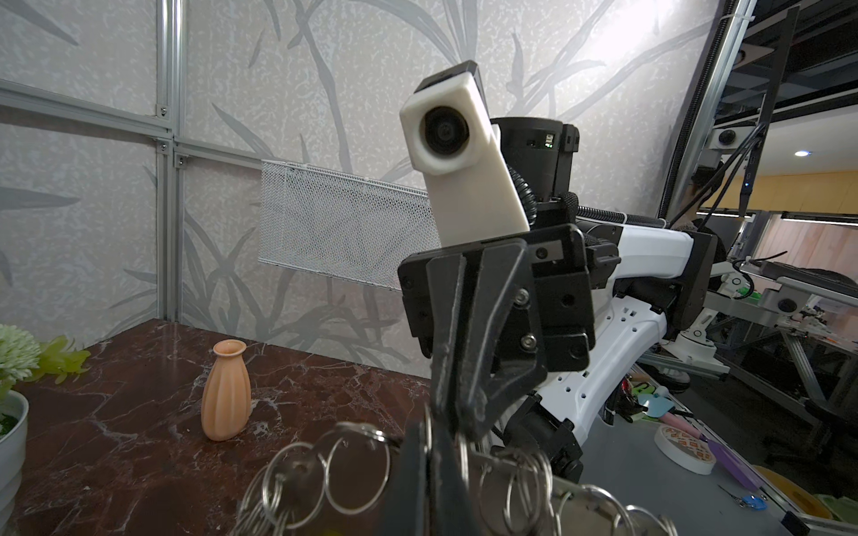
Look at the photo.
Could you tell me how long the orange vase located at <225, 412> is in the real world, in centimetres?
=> 13.1 centimetres.
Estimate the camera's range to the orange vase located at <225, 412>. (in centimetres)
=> 41.3 centimetres.
